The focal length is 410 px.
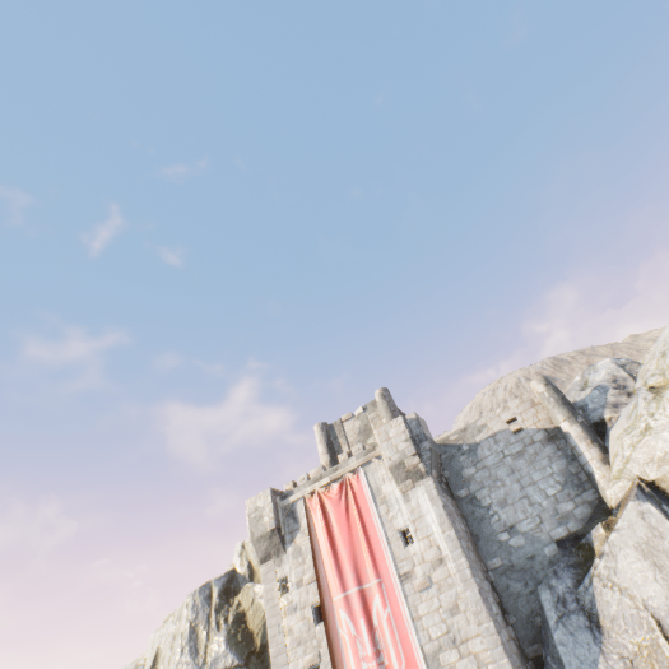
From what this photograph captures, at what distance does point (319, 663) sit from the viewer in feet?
52.8

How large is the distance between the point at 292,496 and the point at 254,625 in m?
6.50

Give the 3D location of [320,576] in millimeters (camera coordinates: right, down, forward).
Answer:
(-477, 10163, 17543)

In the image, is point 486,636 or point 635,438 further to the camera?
point 635,438

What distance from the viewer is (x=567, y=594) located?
14851 millimetres

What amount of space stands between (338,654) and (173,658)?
9546 millimetres

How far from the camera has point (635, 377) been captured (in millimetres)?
17727

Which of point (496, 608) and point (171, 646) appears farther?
point (171, 646)

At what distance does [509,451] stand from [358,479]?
7.16 m

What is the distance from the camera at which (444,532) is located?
1584 cm

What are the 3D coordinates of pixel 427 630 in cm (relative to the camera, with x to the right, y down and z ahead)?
(340, 1054, 1468)

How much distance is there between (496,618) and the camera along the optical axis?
1430 centimetres

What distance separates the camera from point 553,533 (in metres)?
16.4

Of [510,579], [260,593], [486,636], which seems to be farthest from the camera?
[260,593]

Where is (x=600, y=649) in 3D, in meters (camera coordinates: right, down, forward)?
(8.70, 10.22, 12.96)

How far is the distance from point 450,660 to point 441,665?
361mm

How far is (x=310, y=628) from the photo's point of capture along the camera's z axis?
1686 centimetres

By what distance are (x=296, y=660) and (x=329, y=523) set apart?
496 centimetres

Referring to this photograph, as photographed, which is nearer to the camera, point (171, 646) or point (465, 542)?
point (465, 542)

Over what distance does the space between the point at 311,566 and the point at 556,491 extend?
36.1 ft

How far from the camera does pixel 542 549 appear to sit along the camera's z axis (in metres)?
16.4

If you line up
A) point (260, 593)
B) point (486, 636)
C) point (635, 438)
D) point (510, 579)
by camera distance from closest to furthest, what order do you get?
point (486, 636) < point (635, 438) < point (510, 579) < point (260, 593)

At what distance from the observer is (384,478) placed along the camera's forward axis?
18.2 meters
